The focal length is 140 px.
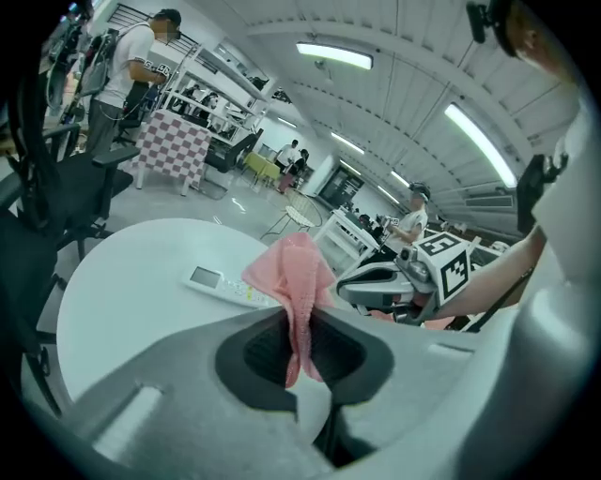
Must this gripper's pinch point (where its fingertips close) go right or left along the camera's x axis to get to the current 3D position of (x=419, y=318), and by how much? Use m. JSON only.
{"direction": "right", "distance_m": 0.157}

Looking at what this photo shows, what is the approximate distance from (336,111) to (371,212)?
307.1cm

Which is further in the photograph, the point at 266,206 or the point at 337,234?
the point at 266,206

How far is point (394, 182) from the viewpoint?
12.500 ft

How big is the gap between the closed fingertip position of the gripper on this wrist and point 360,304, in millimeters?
94

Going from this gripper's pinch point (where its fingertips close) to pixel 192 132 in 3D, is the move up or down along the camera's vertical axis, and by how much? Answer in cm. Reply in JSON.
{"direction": "up", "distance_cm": 101.5}

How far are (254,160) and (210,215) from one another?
2311 mm

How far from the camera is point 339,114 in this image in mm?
2861

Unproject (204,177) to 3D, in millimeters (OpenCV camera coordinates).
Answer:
(-1477, -985, 1865)

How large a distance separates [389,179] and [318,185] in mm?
2260

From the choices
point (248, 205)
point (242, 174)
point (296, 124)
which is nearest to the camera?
point (248, 205)

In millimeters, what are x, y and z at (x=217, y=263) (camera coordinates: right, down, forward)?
(-167, 48, 265)

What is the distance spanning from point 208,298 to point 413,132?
11.764 ft

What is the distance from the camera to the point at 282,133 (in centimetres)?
400.1

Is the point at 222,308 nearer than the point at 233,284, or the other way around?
the point at 222,308

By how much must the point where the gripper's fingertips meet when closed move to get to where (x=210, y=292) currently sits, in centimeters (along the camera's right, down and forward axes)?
(-16.0, 3.5, 10.3)

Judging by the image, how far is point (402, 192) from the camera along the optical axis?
3.867m

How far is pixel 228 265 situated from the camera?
0.282 metres

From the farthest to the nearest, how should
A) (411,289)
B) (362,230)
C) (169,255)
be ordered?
(362,230)
(169,255)
(411,289)

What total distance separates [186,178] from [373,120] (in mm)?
3611

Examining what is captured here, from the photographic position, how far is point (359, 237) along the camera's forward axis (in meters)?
1.309

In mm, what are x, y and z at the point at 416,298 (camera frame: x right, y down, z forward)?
(160, 80, 154)

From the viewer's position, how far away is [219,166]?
142.4 cm

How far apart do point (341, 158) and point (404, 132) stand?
2.185 m

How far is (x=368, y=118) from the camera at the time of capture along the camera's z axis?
2375 millimetres

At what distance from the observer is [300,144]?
4.034 meters
